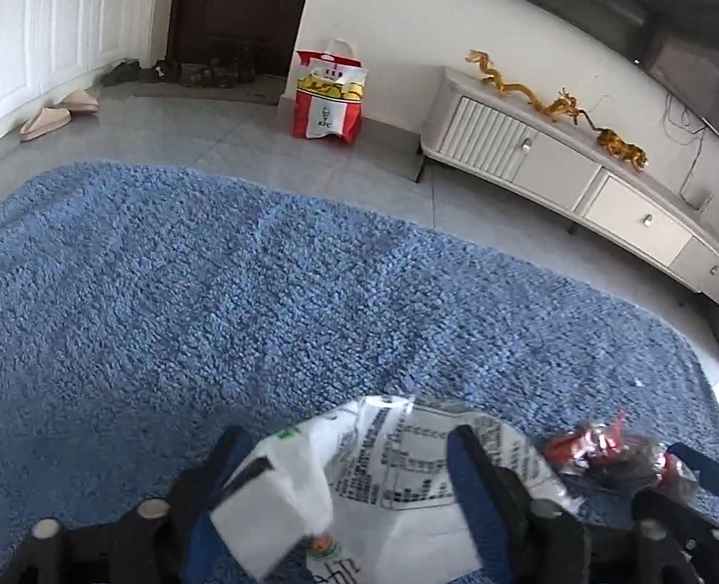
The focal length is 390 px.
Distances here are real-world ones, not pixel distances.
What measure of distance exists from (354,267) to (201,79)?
192.0 cm

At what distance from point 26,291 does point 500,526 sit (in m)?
0.219

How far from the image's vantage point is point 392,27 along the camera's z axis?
4.018 feet

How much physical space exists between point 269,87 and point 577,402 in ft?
6.534

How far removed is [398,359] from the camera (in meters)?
0.176

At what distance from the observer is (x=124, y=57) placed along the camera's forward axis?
165.4cm

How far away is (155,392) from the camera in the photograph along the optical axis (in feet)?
0.441

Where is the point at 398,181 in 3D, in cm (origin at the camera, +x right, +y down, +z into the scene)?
(13.7, -38.9, 133.2)

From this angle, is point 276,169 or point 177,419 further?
point 276,169

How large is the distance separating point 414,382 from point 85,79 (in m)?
2.256

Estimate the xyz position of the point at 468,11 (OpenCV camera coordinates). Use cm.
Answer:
(39.6, -103.4, 111.6)

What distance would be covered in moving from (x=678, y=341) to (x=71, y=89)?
2330mm

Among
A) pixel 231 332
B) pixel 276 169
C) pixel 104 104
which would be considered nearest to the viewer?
pixel 231 332

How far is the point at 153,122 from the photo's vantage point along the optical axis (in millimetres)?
1290

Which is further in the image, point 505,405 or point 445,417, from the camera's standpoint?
point 505,405

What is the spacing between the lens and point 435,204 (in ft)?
4.206

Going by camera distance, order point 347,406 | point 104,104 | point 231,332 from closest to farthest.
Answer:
1. point 347,406
2. point 231,332
3. point 104,104

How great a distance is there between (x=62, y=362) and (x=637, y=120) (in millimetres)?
1867

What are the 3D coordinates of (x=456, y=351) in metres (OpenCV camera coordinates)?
(0.048, 0.029, 0.188)

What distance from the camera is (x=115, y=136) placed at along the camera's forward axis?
117.3 centimetres

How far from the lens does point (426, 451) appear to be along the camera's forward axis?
11.1 centimetres

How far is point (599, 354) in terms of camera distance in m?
0.220

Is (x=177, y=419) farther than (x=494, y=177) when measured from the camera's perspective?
No
